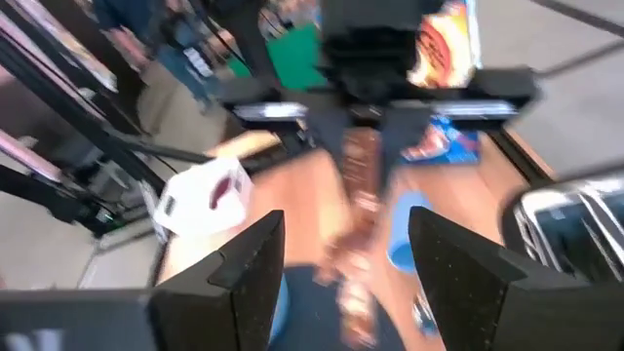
Question: Tell me the sideways offset of the toast slice at (360, 195) relative to the end effector. (in cm)
Answer: Right: 1.5 cm

Question: what is distance of the toast slice at (360, 195) to the camera
(in cm)
Answer: 16.4 cm

